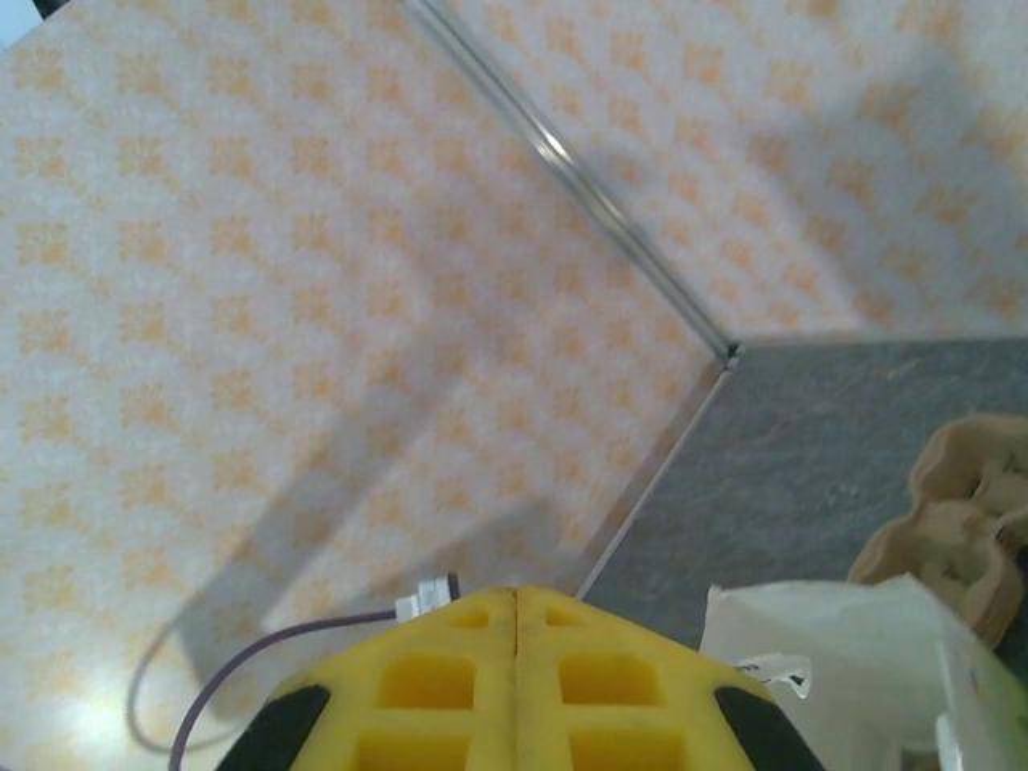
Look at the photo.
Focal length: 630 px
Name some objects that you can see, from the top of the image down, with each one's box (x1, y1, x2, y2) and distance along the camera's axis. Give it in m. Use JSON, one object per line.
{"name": "brown egg carton", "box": [848, 414, 1028, 646], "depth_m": 0.487}
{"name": "white paper bag", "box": [700, 578, 1028, 771], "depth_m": 0.370}

